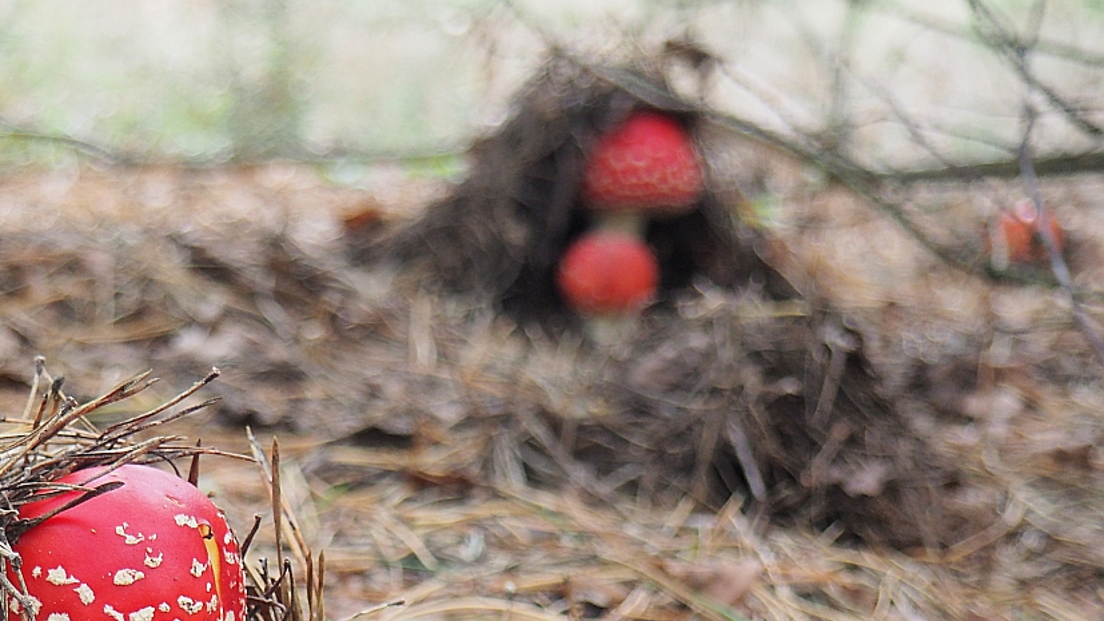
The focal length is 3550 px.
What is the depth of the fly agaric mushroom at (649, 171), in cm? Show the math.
Edge pixels: (582, 200), (693, 144)
Real span: about 7.3 cm
Span in the image = sqrt((693 - 582)^2 + (200 - 144)^2) = 124 px
Distance = focal length * real span / span in the image = 3550 * 7.3 / 124 = 209.0 cm
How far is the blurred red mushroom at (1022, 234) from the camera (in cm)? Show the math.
Edge pixels: (989, 234), (1065, 234)
Real span: about 4.8 cm
Span in the image = 1065 - 989 = 76 px
Distance = focal length * real span / span in the image = 3550 * 4.8 / 76 = 224.2 cm
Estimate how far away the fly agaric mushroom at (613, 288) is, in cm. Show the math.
Edge pixels: (606, 230), (606, 346)
Real span: about 6.8 cm
Span in the image = 346 - 230 = 116 px
Distance = focal length * real span / span in the image = 3550 * 6.8 / 116 = 208.1 cm
